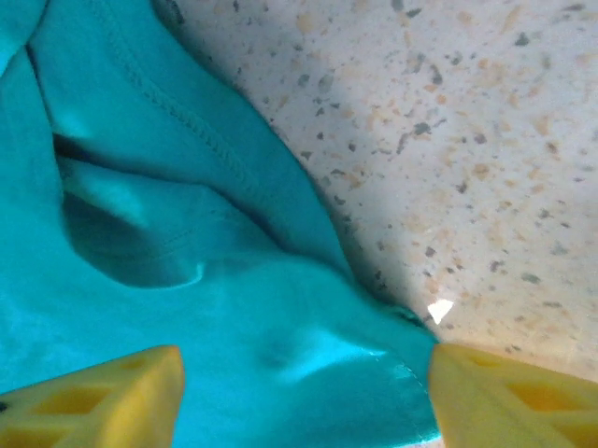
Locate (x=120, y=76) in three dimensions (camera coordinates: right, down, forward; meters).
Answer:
(-0.050, -0.042, 0.101)

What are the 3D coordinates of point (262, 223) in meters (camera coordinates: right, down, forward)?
(-0.011, -0.001, 0.101)

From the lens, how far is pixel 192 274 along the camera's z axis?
117mm

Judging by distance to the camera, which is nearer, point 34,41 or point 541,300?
point 541,300

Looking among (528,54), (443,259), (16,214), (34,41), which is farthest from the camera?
(16,214)

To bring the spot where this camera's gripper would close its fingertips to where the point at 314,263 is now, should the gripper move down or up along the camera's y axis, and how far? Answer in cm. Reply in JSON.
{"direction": "up", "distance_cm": 2.5}

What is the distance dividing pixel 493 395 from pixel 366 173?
0.050m

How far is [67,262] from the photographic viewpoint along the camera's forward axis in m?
0.149

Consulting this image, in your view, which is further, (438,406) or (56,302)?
(56,302)

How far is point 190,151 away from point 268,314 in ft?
0.175

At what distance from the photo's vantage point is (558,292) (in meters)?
0.076

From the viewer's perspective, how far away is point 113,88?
0.338ft

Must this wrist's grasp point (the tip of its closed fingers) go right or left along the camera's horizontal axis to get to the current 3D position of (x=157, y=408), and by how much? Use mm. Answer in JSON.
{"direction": "left", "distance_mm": 32}

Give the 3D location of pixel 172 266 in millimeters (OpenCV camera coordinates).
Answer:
(-42, 13, 119)

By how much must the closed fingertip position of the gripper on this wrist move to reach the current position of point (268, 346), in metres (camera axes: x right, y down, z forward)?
(-0.012, 0.004, 0.026)

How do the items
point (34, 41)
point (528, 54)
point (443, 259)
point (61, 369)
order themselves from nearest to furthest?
point (528, 54) < point (443, 259) < point (34, 41) < point (61, 369)

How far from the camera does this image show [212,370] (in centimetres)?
13.9

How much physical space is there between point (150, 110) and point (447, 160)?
7.9 centimetres

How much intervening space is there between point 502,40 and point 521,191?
28mm

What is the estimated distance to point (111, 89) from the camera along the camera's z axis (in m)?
0.103

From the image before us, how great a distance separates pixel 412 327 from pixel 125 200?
9.2 cm

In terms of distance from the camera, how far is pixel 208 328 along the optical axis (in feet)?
0.419

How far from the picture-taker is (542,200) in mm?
71

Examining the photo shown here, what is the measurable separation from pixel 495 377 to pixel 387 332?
31 mm

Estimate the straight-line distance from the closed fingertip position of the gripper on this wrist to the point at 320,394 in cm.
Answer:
3.3

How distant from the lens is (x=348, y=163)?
0.085 m

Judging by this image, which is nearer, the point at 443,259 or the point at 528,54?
the point at 528,54
